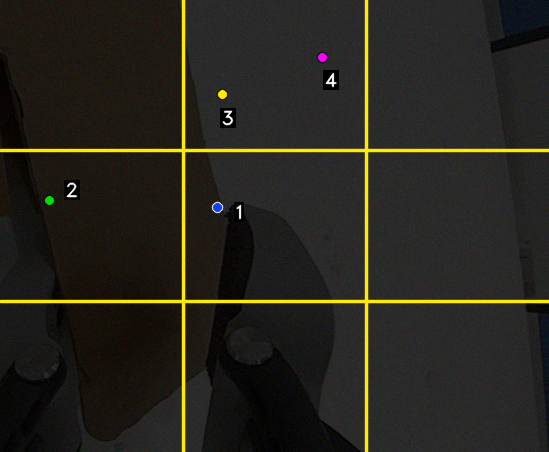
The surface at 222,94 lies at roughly 189 mm from the camera.
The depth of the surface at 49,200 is 121 mm.
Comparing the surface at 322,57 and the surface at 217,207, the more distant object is the surface at 322,57.
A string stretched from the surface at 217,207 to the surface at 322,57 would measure 115 mm.
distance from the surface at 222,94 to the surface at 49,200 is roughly 90 mm
